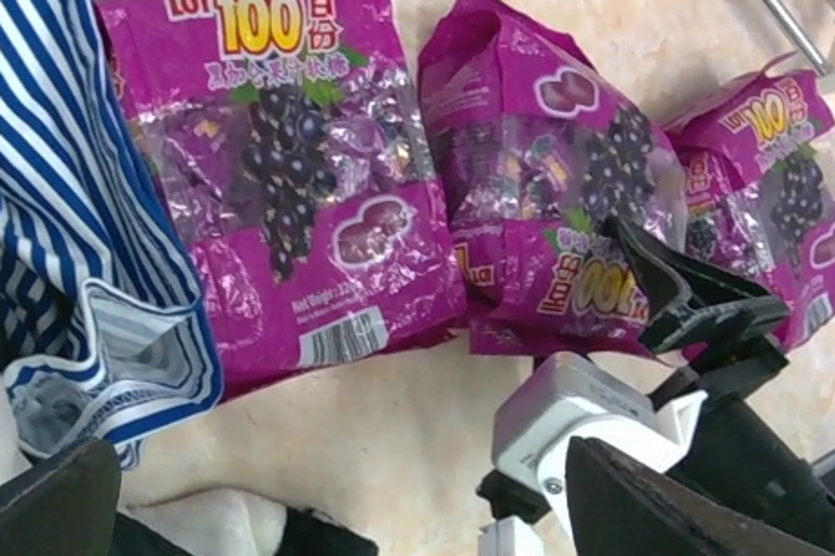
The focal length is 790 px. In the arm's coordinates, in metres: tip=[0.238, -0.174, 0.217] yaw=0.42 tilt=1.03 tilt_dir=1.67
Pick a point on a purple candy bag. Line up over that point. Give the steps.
Purple candy bag: at (261, 66)
Spot straight below the gripper: (170, 435)
Gap right in the image ~ 0.039 m
Gap up in the image ~ 0.141 m
Image right, in the arm's axes = (cos(yaw), sin(yaw)) = (cos(0.42), sin(0.42)) = (0.913, 0.408)
Image up, in the arm's axes = (-sin(yaw), cos(yaw)) = (-0.408, 0.913)
Move = gap right * image right + gap up * image up = 0.039 * (0.913, 0.408) + 0.141 * (-0.408, 0.913) = (-0.022, 0.145) m
Goal = tip + move = (0.238, -0.174) + (-0.022, 0.145) = (0.216, -0.029) m
Length of the move = sqrt((-0.022)**2 + 0.145**2) = 0.147 m
Already lined up (within 0.02 m)? 0.147 >= 0.02, so no
